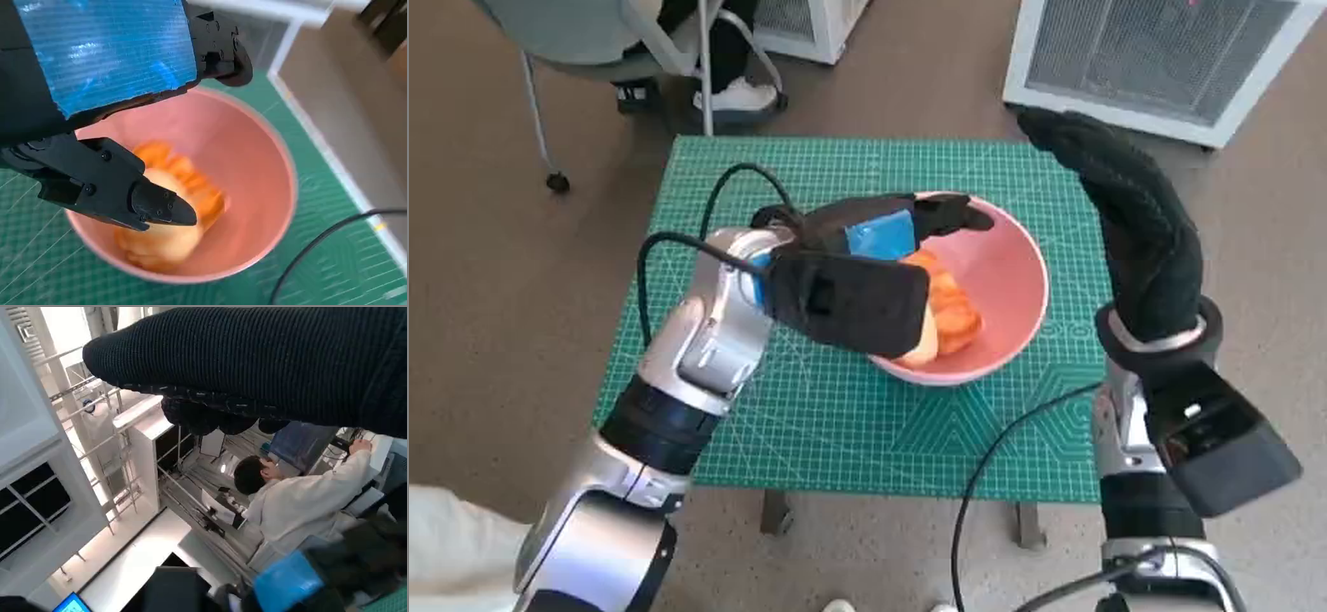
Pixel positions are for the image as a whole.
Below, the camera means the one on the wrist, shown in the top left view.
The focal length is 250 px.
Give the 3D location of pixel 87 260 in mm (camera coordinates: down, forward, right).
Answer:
(101, 235, -110)

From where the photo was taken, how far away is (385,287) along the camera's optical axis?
265 mm

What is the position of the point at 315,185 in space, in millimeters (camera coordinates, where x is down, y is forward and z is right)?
(41, 330, 149)

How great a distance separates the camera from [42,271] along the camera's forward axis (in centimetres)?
22.4

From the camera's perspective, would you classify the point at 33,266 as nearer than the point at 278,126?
Yes

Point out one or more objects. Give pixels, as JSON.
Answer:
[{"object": "bread", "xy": [166, 242]}]

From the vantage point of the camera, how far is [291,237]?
11.01 inches

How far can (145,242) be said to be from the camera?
17.7 cm

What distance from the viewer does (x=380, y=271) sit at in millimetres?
275

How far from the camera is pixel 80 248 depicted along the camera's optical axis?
0.240 m

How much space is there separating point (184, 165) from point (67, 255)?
140mm

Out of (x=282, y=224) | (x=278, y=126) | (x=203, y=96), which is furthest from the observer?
(x=278, y=126)

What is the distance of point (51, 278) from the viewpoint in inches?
8.72

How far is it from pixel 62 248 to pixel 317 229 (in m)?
0.274

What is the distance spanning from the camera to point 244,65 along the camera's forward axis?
135 mm

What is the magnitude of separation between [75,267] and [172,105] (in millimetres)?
183

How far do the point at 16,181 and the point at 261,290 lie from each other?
0.285m

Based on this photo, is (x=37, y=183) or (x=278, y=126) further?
(x=278, y=126)
